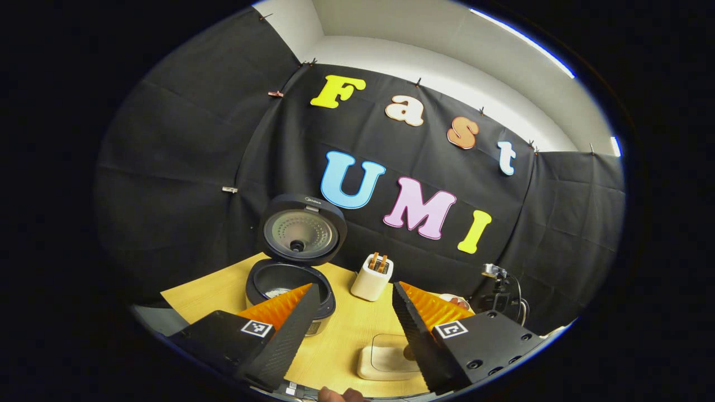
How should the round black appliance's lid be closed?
Press it down gently from above
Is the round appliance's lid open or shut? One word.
Open
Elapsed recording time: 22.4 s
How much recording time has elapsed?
22.4 seconds
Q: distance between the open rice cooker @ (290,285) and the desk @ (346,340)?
About 266mm.
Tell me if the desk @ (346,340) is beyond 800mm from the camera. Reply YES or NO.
NO.
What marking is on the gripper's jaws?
Each jaw has a square black-and-white marker on it.
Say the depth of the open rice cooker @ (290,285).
About 475mm.
